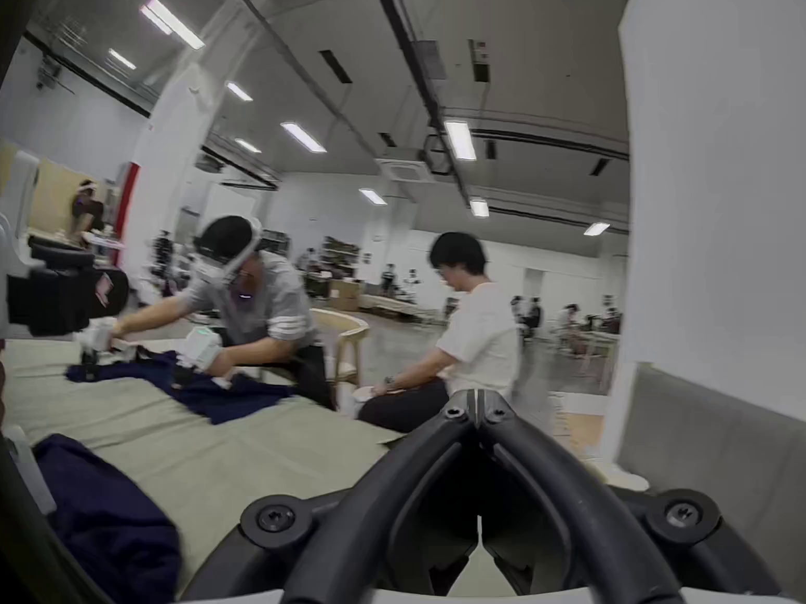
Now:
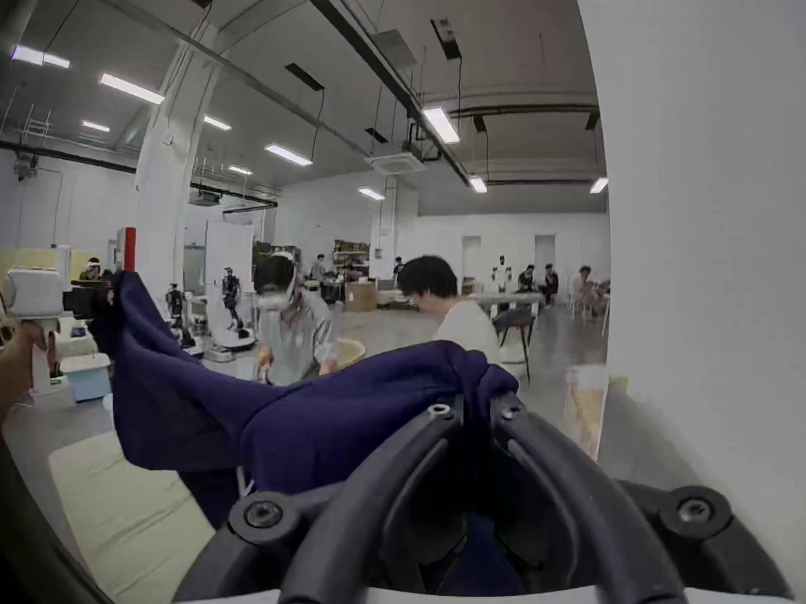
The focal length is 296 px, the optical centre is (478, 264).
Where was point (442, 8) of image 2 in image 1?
[484, 30]
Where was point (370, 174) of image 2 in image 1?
[374, 178]
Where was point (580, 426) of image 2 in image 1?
[569, 441]
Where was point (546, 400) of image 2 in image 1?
[532, 415]
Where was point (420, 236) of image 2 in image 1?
[411, 249]
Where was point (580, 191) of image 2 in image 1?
[575, 232]
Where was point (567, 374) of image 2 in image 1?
[551, 397]
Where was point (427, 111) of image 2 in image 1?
[449, 124]
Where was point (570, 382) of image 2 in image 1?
[554, 404]
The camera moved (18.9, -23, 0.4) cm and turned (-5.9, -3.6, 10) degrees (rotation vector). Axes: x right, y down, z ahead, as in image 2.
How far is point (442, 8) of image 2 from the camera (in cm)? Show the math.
Same point in image 1: (484, 30)
Lens distortion: too large to triangulate
Estimated depth: about 358.0 cm
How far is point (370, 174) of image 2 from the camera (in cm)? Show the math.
Same point in image 1: (374, 178)
Lens distortion: too large to triangulate
Estimated depth: about 932.0 cm
